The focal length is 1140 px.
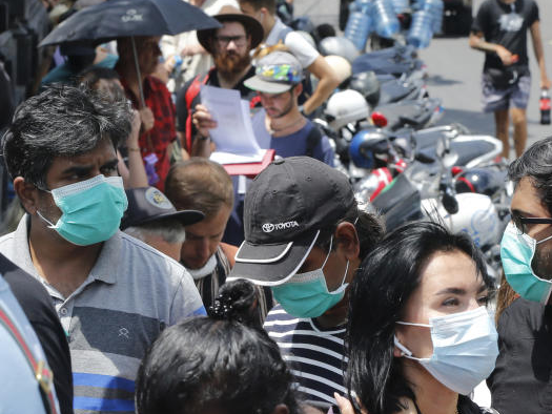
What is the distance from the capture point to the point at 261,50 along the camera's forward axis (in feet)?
24.0

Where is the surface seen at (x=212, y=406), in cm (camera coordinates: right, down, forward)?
(-11, 36, 206)

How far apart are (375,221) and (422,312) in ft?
2.88

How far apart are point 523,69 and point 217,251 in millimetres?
8864

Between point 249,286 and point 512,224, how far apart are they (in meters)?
1.50

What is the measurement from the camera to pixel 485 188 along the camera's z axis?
8301 mm

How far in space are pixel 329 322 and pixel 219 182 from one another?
118 centimetres

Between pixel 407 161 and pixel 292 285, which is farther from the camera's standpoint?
pixel 407 161

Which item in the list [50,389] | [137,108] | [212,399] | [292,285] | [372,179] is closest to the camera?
[50,389]

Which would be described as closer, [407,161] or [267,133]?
[267,133]

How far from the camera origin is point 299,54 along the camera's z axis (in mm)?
8367

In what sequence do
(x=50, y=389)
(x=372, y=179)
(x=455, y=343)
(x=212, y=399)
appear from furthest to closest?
(x=372, y=179), (x=455, y=343), (x=212, y=399), (x=50, y=389)

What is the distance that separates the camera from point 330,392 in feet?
10.3

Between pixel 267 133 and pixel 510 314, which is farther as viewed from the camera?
pixel 267 133

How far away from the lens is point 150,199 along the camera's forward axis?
3997mm

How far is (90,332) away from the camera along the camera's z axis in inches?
121

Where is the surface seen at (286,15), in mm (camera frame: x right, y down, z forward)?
(137, -2588, 15547)

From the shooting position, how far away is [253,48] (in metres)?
7.57

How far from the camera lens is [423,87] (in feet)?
39.4

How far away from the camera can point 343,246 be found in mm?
3453

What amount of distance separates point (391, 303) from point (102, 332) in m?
0.81

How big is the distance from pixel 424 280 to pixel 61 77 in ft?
13.0

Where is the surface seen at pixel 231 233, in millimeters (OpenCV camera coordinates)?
(-217, 132, 5611)
